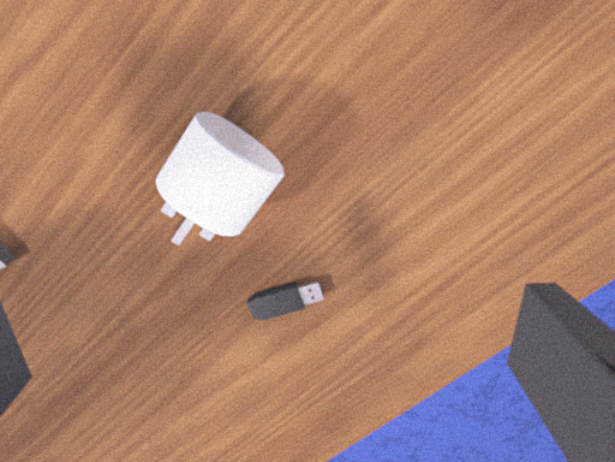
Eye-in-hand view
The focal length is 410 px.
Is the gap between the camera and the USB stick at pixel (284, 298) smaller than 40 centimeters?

Yes.

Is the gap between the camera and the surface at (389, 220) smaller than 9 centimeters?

No.

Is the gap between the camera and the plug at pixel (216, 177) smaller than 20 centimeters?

Yes.

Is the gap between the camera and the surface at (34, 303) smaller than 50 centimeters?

Yes.

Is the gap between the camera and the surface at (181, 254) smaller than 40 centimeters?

Yes.

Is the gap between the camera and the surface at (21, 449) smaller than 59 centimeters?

Yes.

